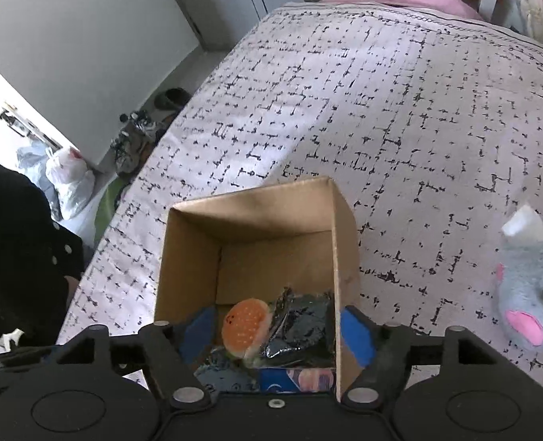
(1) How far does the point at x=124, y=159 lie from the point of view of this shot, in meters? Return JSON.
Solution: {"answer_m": 1.15}
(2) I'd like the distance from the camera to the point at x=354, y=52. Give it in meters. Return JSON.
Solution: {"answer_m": 0.42}
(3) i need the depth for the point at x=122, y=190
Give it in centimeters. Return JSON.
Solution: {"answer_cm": 116}
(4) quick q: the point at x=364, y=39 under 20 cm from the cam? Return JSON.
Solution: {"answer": false}
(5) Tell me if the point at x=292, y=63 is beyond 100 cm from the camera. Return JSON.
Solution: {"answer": false}
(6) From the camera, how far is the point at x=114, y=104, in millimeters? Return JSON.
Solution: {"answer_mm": 1207}
